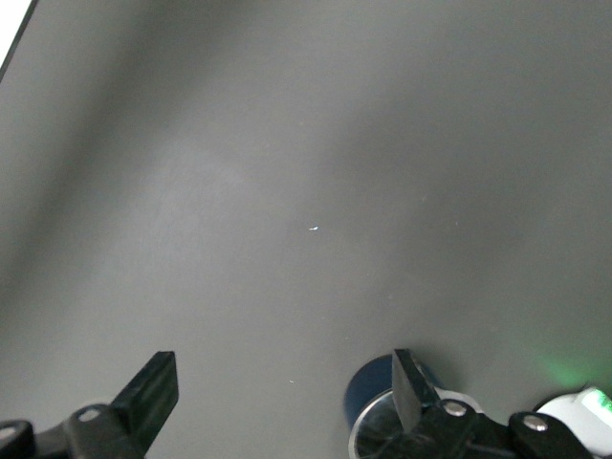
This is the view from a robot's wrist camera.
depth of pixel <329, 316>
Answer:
The image puts pixel <329, 316> at a depth of 55.9 cm.
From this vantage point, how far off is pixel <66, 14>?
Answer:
The depth of pixel <66, 14> is 43.8 cm.
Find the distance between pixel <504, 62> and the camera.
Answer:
Pixel <504, 62> appears at a camera distance of 50.3 cm.
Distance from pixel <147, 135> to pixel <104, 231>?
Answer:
The Euclidean distance from pixel <104, 231> to pixel <147, 135> measures 14.3 cm.
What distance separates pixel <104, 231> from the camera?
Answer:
Seen from the camera, pixel <104, 231> lies at a depth of 49.8 cm.
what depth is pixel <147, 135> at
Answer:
From where the picture was taken, pixel <147, 135> is about 47.7 cm away.
